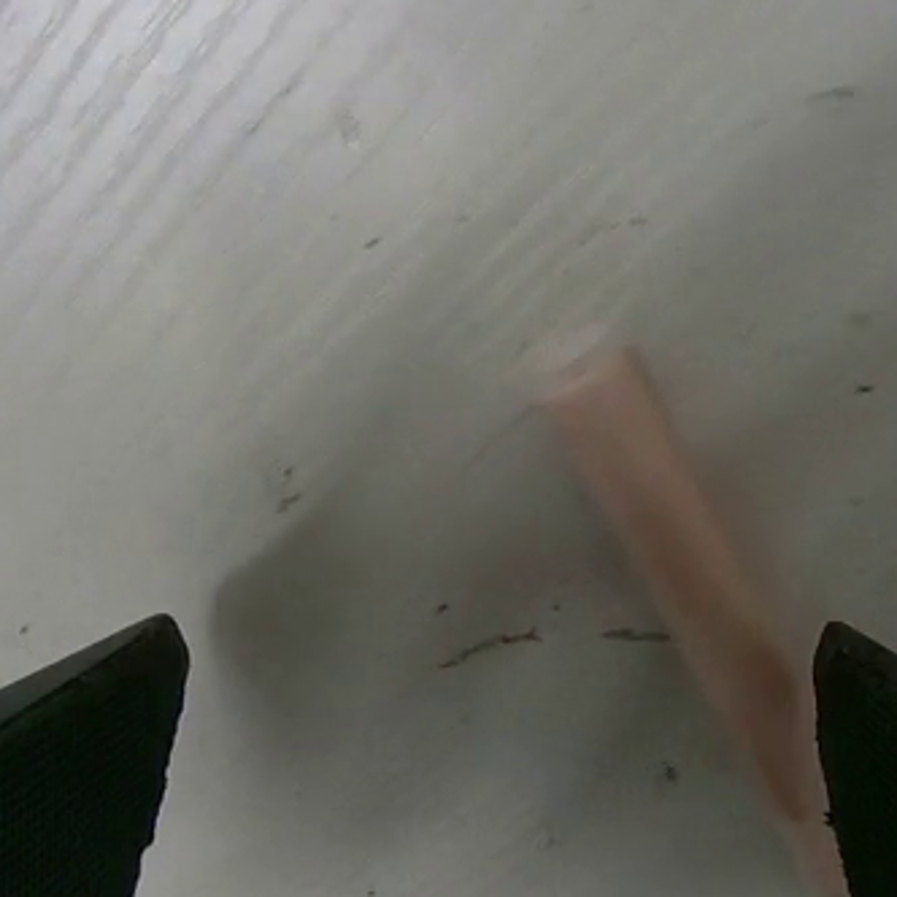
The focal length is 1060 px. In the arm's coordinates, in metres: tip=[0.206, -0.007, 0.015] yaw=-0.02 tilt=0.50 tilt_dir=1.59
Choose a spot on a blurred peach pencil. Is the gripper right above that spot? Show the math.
Blurred peach pencil: at (674, 555)
Spot straight below the gripper: (499, 621)
Gap right in the picture ~ 0.025 m
Gap up in the picture ~ 0.011 m
Picture right, in the arm's axes = (cos(yaw), sin(yaw)) = (cos(-0.02), sin(-0.02)) = (1.000, -0.020)
Picture up, in the arm's axes = (-sin(yaw), cos(yaw)) = (0.020, 1.000)
Move = gap right * picture right + gap up * picture up = 0.025 * (1.000, -0.020) + 0.011 * (0.020, 1.000) = (0.025, 0.010) m
New position = tip + move = (0.206, -0.007) + (0.025, 0.010) = (0.231, 0.003) m
Length of the move = sqrt(0.025**2 + 0.010**2) = 0.027 m
Lined up (within 0.02 m)? 0.027 >= 0.02, so no
